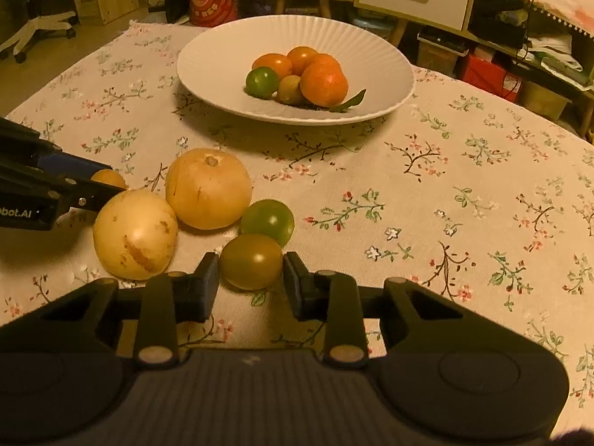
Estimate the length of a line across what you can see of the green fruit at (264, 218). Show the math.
Actual span ≈ 2.9 cm
Edges: (244, 212), (294, 228)
Apparent span = √((294 − 244)² + (228 − 212)²) = 52 px
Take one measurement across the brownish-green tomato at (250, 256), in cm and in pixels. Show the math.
Actual span ≈ 2.7 cm
Edges: (250, 233), (250, 290)
Apparent span = 290 − 233 = 57 px
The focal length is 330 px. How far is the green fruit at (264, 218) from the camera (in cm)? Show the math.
Distance = focal length × actual span / apparent span = 330 × 2.9 / 52 = 18.4 cm
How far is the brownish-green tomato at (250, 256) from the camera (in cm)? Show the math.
Distance = focal length × actual span / apparent span = 330 × 2.7 / 57 = 15.6 cm
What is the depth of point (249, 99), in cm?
26.2
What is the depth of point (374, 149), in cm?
23.9
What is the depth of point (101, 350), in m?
0.05
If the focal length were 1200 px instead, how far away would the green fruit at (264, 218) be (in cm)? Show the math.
Distance = focal length × actual span / apparent span = 1200 × 2.9 / 52 = 66.9 cm
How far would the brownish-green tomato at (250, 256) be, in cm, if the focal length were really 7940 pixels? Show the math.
Distance = focal length × actual span / apparent span = 7940 × 2.7 / 57 = 376.1 cm
